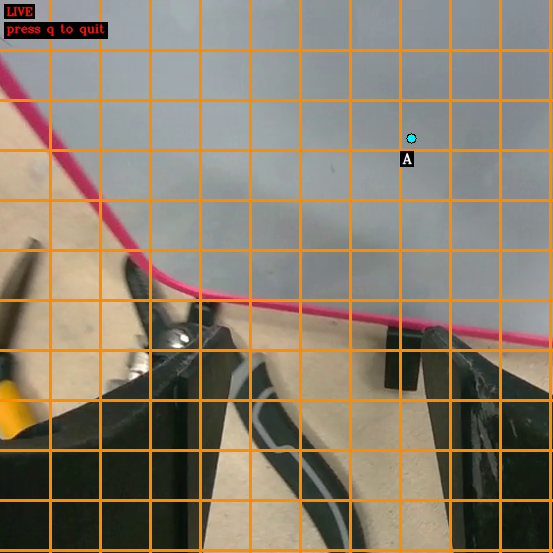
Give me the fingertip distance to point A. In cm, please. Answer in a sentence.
The straight-line distance between the gripper tips and point A is 7.1 centimeters.

